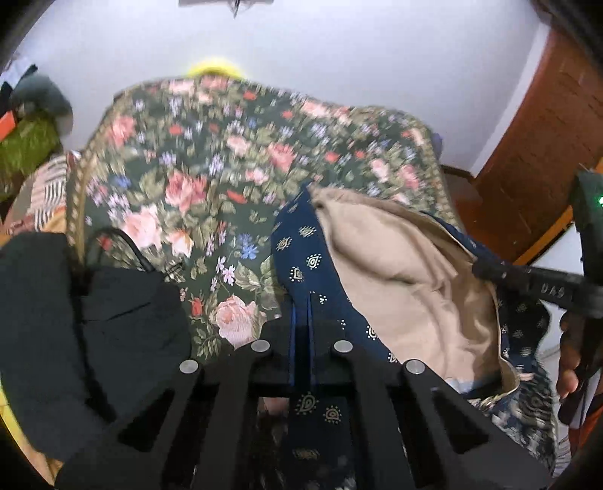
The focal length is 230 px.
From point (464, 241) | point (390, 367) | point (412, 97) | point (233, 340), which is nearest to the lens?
point (390, 367)

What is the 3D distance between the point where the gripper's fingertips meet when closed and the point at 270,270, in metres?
0.064

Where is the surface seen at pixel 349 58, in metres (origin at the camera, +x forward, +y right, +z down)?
(0.865, 0.233, -0.912)

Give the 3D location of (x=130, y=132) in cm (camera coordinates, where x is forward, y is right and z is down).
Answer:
(23.4, -24.7, -15.6)

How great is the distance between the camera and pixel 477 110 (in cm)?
113.4

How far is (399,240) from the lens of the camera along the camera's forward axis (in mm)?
206

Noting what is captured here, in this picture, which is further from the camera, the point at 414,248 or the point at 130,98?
the point at 130,98

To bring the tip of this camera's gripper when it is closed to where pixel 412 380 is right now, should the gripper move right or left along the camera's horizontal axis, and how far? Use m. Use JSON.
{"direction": "right", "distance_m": 0.035}

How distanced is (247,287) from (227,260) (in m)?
0.032

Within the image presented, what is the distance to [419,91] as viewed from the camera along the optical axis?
1.035 meters

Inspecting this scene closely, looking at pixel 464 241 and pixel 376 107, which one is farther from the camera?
pixel 376 107

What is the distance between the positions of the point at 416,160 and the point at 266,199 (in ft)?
1.133

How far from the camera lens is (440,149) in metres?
1.077

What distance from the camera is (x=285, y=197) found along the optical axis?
1.006 feet

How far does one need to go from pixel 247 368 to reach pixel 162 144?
12.45 inches

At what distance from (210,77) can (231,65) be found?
681mm

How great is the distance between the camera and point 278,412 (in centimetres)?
13.7

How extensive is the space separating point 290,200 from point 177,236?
0.152 meters

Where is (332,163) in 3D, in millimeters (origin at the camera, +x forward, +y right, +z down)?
(366, 50, -131)

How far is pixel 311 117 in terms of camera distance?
0.384 metres

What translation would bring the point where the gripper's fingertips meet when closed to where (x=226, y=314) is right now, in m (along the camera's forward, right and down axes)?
(0.045, -0.062, 0.025)

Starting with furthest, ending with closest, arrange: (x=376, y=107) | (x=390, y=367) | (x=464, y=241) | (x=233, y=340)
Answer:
(x=376, y=107), (x=464, y=241), (x=233, y=340), (x=390, y=367)

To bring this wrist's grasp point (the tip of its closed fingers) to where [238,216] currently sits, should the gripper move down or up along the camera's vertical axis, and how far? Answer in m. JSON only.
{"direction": "up", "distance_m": 0.060}

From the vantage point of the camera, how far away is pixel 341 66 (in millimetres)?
897

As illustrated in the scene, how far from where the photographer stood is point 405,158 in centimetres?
42.3

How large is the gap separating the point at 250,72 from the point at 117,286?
108.5 centimetres

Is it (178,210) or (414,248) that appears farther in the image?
(178,210)
